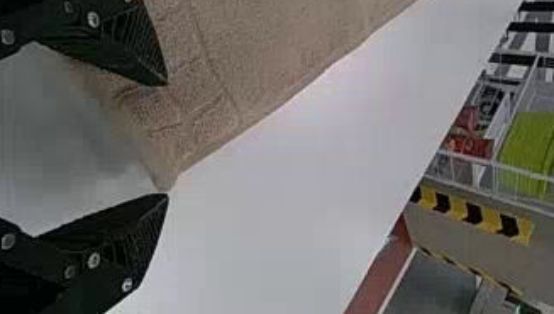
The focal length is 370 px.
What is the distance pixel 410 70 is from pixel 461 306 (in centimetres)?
599.3

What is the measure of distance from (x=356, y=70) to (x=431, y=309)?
184.53 inches

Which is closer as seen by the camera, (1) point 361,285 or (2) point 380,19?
(2) point 380,19

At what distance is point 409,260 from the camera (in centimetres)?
303.9

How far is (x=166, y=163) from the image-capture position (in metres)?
0.245

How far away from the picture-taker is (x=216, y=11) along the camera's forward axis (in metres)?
0.245

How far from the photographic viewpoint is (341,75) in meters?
0.338

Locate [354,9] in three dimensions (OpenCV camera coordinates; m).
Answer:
(0.072, -0.137, 0.331)

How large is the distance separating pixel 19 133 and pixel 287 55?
0.606 ft

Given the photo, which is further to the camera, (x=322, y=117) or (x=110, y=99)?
(x=322, y=117)

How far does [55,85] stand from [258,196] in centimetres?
16.1

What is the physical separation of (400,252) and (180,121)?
2928mm

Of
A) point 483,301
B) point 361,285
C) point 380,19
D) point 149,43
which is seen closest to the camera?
point 149,43

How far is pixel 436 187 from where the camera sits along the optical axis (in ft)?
7.429

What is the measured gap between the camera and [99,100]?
0.696 ft

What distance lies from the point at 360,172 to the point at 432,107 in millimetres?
173

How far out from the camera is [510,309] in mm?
6731

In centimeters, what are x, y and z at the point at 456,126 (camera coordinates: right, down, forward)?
(87.9, -14.9, 174.1)

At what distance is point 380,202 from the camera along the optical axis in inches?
17.29

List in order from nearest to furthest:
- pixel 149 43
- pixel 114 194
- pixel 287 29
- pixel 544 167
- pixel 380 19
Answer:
pixel 149 43 < pixel 114 194 < pixel 287 29 < pixel 380 19 < pixel 544 167

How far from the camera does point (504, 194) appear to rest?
1.644m

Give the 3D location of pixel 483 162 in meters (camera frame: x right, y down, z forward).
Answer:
(0.862, 0.021, 1.482)

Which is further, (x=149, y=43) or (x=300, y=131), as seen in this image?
(x=300, y=131)
